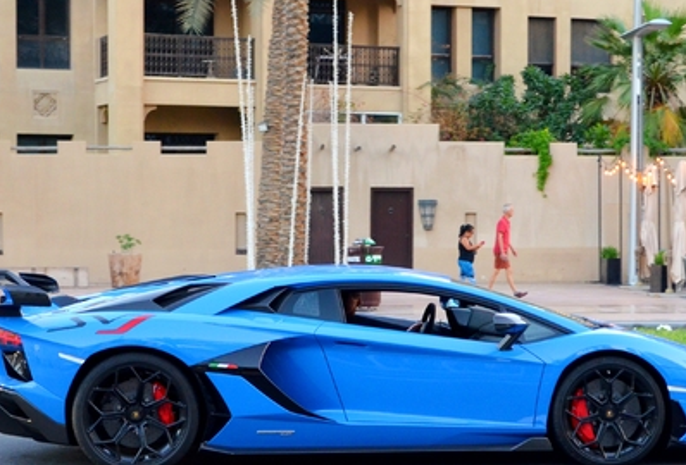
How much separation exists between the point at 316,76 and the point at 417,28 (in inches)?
137

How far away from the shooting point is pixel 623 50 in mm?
39033

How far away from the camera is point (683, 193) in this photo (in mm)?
30391

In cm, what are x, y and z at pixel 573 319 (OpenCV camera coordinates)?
(149, 56, 963)

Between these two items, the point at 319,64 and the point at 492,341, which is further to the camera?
the point at 319,64

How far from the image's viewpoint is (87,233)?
3374cm

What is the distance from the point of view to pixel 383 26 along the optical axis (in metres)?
41.3

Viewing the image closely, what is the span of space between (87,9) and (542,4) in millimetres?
12817

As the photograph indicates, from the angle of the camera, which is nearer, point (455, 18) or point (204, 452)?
point (204, 452)

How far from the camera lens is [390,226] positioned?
1365 inches

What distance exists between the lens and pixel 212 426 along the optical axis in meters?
8.96

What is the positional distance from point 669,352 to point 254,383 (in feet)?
8.59

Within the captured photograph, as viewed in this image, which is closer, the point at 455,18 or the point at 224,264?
the point at 224,264

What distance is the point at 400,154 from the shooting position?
34441mm

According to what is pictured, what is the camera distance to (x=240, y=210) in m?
34.0

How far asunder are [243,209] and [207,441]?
25277 mm

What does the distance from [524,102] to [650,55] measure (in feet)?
11.7

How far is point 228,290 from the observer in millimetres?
9310

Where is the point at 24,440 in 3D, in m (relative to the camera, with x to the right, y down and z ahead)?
(-2.26, 1.48, 10.56)

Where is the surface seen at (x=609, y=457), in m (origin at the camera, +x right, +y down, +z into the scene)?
(1.65, 1.40, 9.18)

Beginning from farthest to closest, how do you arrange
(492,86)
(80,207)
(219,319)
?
1. (492,86)
2. (80,207)
3. (219,319)

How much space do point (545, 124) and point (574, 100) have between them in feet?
3.92

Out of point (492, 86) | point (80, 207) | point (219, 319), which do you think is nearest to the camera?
point (219, 319)
